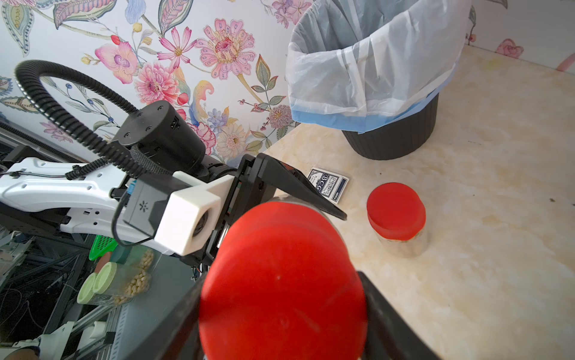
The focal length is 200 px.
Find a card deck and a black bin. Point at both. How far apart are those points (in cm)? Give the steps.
Card deck: at (328, 185), depth ≈ 47.7 cm
Black bin: at (388, 137), depth ≈ 38.1 cm
Difference in the image plane ≈ 12.9 cm
Depth difference = 47.7 − 38.1 = 9.6 cm
Total distance = √(difference in the image plane² + depth difference²) = √(12.9² + 9.6²) = 16.1 cm
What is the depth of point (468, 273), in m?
0.291
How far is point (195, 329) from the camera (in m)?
0.065
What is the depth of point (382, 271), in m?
0.348
